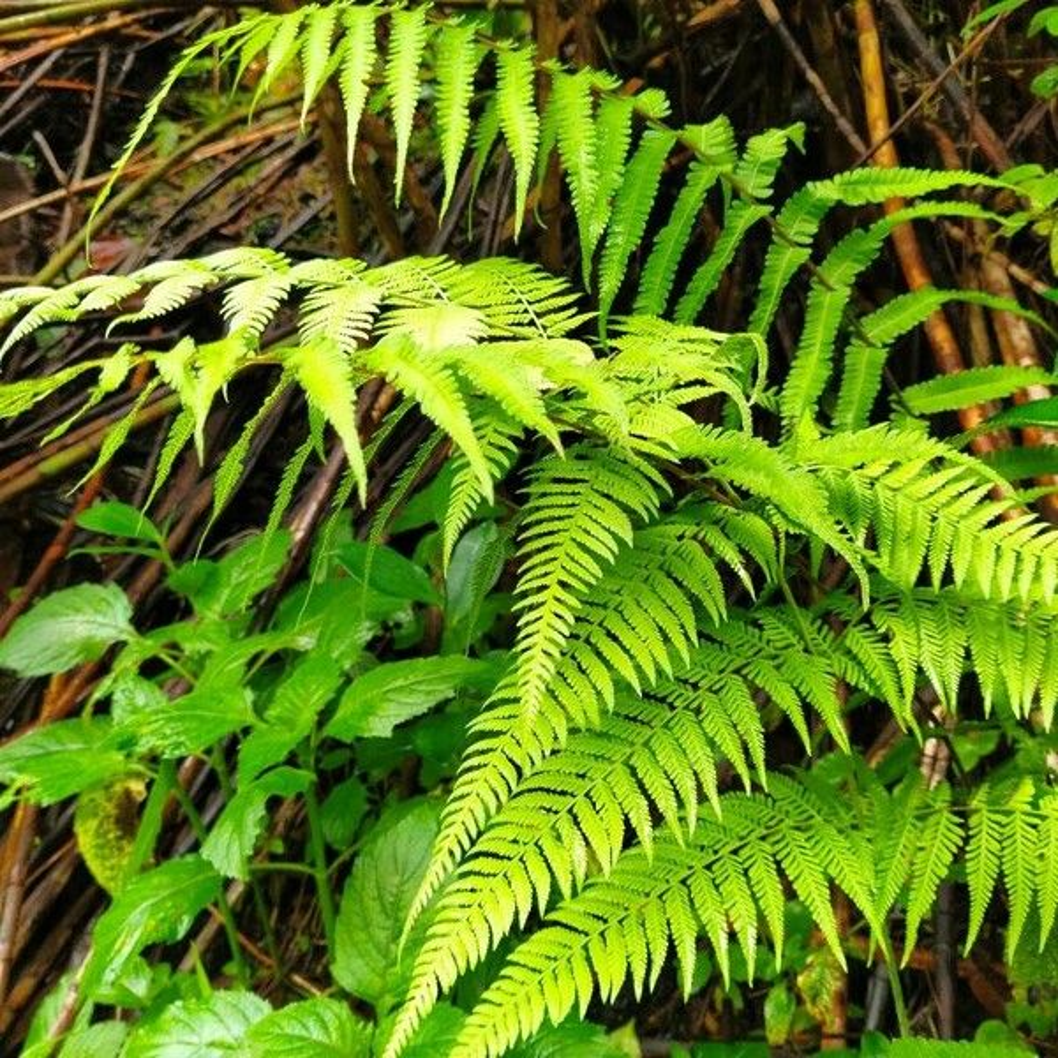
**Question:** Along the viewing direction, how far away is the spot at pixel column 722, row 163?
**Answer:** 0.933 m.

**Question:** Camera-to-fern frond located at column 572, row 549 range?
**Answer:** 0.755 m.

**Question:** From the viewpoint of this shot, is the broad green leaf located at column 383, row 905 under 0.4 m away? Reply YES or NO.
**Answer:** NO.

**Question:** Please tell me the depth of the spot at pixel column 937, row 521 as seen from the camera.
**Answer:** 0.799 m.

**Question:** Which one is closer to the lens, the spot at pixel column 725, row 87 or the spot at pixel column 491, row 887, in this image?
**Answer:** The spot at pixel column 491, row 887.

